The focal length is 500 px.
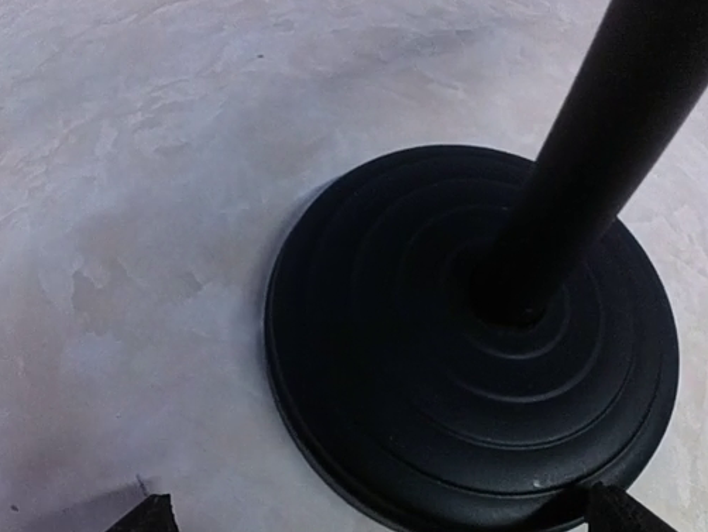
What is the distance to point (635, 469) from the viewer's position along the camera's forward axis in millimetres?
104

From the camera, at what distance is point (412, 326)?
0.371 ft

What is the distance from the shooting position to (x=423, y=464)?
0.099m

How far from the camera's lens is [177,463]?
0.105m

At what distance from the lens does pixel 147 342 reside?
0.121 metres

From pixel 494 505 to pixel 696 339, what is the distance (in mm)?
92

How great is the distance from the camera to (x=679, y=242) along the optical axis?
15.3 centimetres

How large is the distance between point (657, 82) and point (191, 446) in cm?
11.8

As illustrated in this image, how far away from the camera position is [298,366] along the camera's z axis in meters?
0.111

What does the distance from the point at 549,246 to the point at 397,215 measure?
0.152 ft

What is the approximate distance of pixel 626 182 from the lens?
3.00 inches

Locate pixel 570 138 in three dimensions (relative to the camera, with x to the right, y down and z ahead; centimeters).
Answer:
(3.6, -2.2, 7.7)

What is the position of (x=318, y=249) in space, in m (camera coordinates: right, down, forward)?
(-0.009, -0.004, 0.125)

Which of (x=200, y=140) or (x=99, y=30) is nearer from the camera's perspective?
(x=200, y=140)

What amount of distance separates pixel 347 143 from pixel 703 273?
13.4 cm

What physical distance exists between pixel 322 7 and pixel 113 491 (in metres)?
0.208

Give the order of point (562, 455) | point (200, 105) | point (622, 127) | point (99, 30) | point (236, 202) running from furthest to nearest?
point (99, 30) > point (200, 105) > point (236, 202) > point (562, 455) > point (622, 127)

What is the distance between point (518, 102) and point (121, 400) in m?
0.172

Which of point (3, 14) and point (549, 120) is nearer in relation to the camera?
point (549, 120)

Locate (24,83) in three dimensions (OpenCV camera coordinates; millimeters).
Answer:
(-143, -79, 174)

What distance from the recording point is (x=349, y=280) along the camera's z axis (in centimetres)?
12.0

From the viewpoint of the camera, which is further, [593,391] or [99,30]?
[99,30]

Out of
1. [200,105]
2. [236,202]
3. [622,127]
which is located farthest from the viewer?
[200,105]
